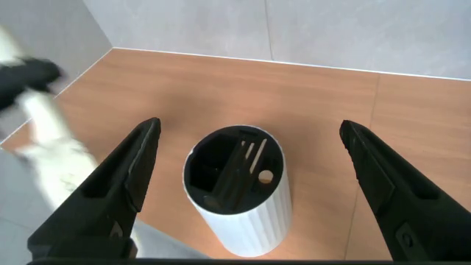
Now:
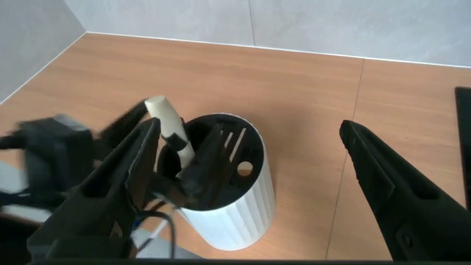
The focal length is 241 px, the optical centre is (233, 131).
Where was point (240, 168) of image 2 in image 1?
[261, 176]
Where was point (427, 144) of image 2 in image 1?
[445, 158]
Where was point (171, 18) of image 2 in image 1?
[193, 35]
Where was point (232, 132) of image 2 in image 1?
[253, 143]
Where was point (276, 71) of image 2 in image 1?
[292, 84]
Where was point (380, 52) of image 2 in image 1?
[395, 67]
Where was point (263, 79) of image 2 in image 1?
[280, 93]
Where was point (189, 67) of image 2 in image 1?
[209, 80]
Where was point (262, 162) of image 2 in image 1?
[282, 171]
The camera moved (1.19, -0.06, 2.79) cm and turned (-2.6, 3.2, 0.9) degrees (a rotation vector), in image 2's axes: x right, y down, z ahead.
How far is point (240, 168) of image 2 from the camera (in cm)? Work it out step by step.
In image 1: (261, 176)
Lens distortion: small
With the camera's turn undone = (261, 176) rotated by (2.6, -3.2, -0.9) degrees = (248, 164)
Shift in x = 248 - 240 = 8 px, too small to triangulate
Depth ≈ 30.4 cm
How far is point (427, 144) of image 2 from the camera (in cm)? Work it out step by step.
In image 1: (445, 158)
Lens distortion: small
With the camera's turn undone = (445, 158) rotated by (2.6, -3.2, -0.9) degrees = (422, 143)
Shift in x = 422 - 427 = -5 px, too small to triangulate
Depth ≈ 48.9 cm
